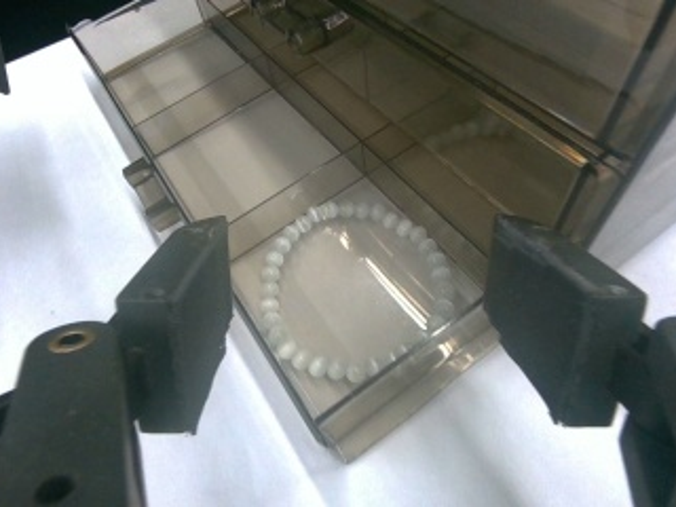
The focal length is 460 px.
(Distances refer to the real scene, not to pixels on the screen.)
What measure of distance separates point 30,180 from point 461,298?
0.196 meters

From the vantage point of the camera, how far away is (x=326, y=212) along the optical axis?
6.83 inches

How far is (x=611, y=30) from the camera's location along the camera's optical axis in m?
0.070

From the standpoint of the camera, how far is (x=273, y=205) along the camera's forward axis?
17.9cm

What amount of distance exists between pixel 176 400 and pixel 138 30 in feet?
0.870

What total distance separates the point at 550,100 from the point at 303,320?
97mm

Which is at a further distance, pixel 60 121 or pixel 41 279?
pixel 60 121

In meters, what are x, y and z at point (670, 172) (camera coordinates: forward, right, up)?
(0.095, 0.068, 0.017)

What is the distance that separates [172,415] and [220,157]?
0.145m

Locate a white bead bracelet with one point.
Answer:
[353,290]

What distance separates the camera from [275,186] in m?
0.186

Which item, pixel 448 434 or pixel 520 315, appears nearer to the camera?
pixel 520 315

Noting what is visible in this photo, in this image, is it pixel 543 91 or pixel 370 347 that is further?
pixel 370 347

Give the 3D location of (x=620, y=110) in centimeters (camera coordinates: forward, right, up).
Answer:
(7.5, 4.6, 2.3)

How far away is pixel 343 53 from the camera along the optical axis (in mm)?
145

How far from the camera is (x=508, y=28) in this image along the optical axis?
86 millimetres

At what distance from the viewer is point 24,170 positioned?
211 mm

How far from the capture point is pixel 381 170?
7.00 inches
